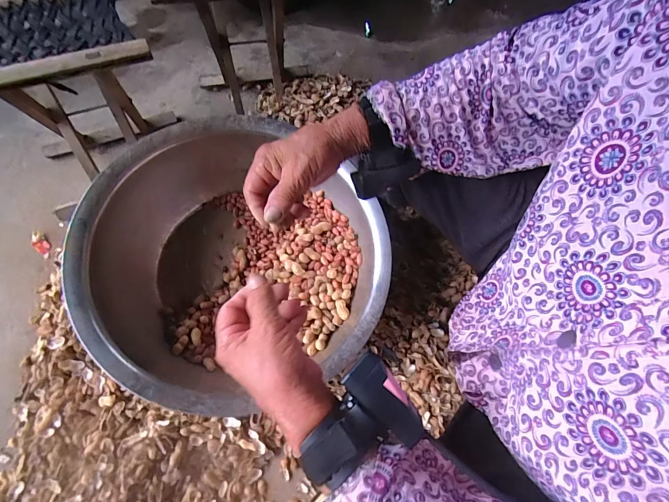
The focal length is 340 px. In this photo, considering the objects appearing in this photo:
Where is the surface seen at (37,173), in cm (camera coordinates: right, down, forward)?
(-71.0, -18.5, 82.1)

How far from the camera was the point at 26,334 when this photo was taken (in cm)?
66.4

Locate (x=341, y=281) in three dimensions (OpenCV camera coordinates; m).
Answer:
(0.012, 0.052, 0.594)

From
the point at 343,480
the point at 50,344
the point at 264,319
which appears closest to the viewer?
the point at 343,480

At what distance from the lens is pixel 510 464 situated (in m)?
0.294

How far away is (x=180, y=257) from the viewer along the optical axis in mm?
629

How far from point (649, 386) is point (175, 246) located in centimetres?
64.6

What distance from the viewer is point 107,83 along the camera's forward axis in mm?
659

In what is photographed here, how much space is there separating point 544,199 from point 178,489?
0.673 metres

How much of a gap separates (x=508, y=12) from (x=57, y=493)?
1.446 m

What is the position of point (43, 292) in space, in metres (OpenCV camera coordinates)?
(-0.579, 0.083, 0.682)

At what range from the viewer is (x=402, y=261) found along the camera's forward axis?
0.720m

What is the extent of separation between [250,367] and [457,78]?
0.320 m

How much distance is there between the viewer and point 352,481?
0.219 meters

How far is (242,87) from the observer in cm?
95.4

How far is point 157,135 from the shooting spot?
21.12 inches

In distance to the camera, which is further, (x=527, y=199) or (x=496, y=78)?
(x=527, y=199)

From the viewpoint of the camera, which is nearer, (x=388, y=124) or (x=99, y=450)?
(x=388, y=124)

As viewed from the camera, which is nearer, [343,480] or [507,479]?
[343,480]

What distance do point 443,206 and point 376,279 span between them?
0.526ft

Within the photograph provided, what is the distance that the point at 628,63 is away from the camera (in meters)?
0.218

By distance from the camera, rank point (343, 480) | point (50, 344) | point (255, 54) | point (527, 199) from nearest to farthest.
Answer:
1. point (343, 480)
2. point (527, 199)
3. point (50, 344)
4. point (255, 54)

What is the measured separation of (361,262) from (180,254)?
0.331 metres
